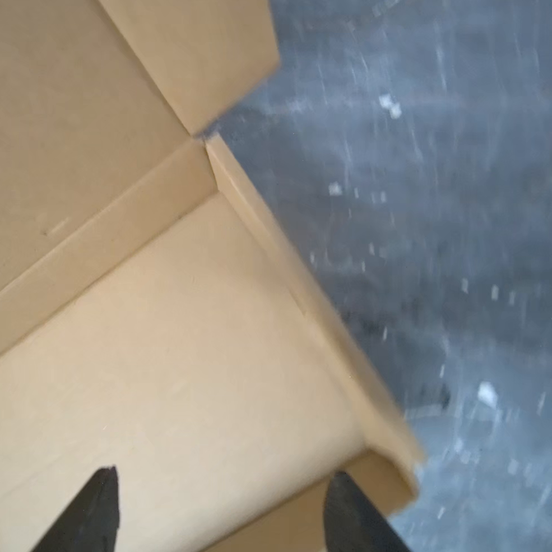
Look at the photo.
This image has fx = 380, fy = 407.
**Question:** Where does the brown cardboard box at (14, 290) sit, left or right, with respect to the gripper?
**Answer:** left

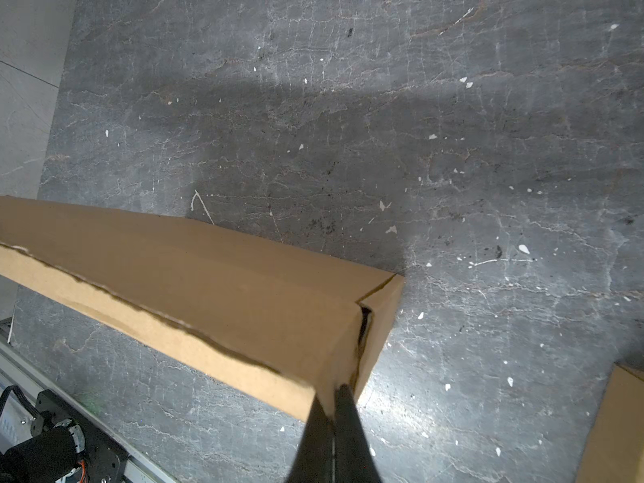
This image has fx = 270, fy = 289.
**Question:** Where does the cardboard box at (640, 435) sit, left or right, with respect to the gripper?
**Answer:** right

